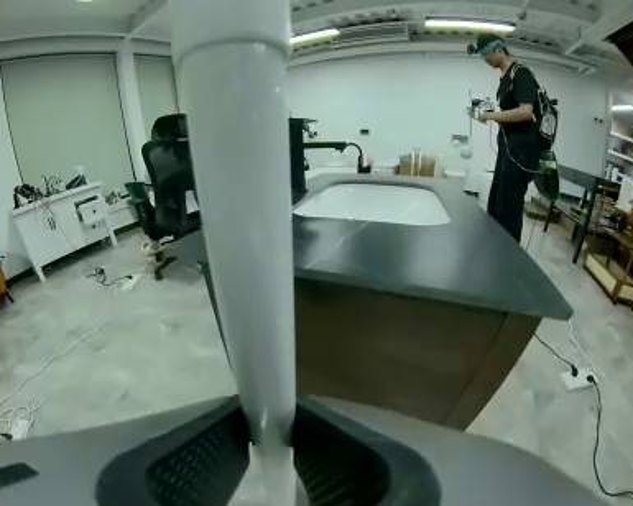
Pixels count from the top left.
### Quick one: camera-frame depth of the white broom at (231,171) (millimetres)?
around 54mm

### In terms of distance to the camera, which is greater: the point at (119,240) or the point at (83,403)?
the point at (119,240)

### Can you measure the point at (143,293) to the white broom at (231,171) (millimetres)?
around 1895mm

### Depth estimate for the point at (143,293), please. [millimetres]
around 1490mm

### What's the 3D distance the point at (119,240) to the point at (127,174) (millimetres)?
around 998mm

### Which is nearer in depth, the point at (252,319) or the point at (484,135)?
the point at (252,319)

